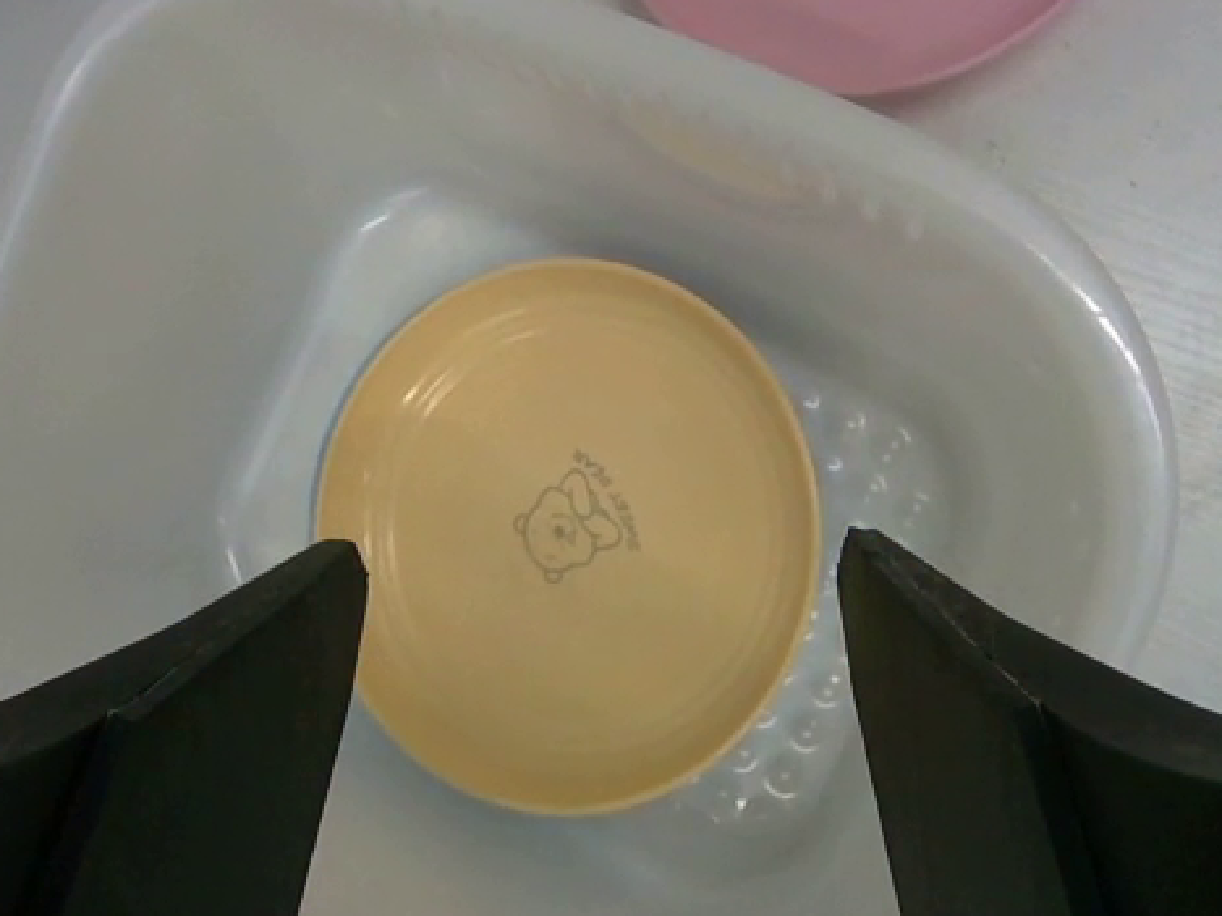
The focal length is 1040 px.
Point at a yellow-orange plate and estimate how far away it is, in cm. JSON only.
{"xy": [569, 482], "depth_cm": 39.3}
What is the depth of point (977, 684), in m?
0.089
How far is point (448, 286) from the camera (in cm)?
42.9
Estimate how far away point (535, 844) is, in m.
0.402
